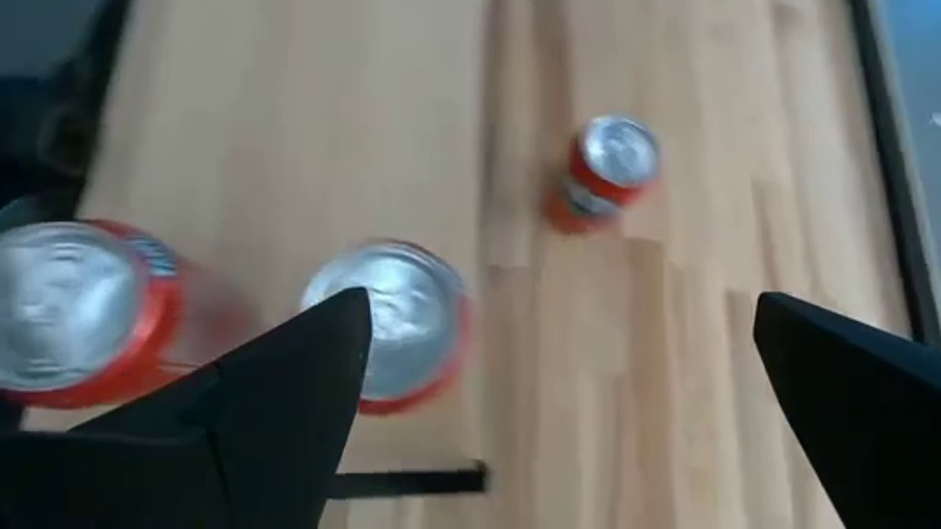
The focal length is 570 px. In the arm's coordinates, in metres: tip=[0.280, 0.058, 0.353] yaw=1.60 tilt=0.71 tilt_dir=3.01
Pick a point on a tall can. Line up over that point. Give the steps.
Tall can: pixel (91, 316)
Where the gripper would land: (477, 391)
Error right in the image ≈ -0.140 m
Error up in the image ≈ 0.011 m
Image right, in the arm's axes = (cos(yaw), sin(yaw)) = (cos(1.60), sin(1.60)) = (-0.029, 1.000)
Image up, in the arm's axes = (-sin(yaw), cos(yaw)) = (-1.000, -0.029)
Move = error right * image right + error up * image up = -0.140 * (-0.029, 1.000) + 0.011 * (-1.000, -0.029) = (-0.007, -0.140) m
New position = tip + move = (0.280, 0.058) + (-0.007, -0.140) = (0.273, -0.082) m
Length of the move = sqrt((-0.007)^2 + (-0.140)^2) = 0.140 m
Lined up before moving (within 0.02 m)? 0.140 >= 0.02, so no
